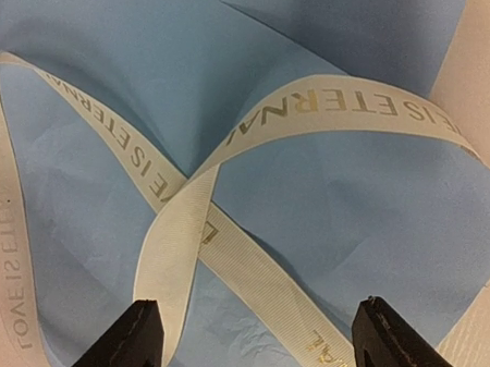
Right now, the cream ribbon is 58 millimetres from the gripper tips.
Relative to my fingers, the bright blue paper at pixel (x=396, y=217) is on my right.
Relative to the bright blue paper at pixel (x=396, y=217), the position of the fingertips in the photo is lower.
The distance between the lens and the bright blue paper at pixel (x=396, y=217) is 125 millimetres.
